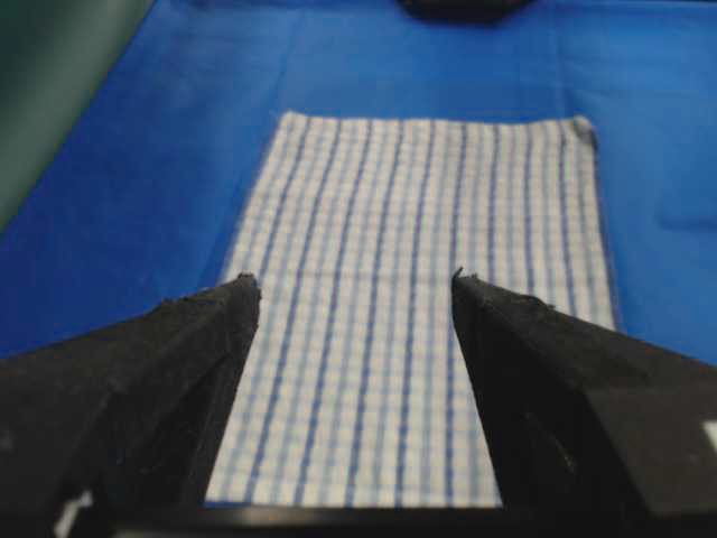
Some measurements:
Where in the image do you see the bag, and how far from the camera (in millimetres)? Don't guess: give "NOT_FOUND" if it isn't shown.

NOT_FOUND

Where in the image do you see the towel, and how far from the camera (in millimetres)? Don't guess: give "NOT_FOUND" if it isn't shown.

(427,225), 538 mm

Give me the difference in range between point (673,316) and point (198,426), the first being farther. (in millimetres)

Approximately 333 mm.

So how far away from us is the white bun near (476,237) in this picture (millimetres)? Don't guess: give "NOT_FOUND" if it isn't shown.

NOT_FOUND

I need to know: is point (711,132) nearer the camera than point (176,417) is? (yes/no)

No.

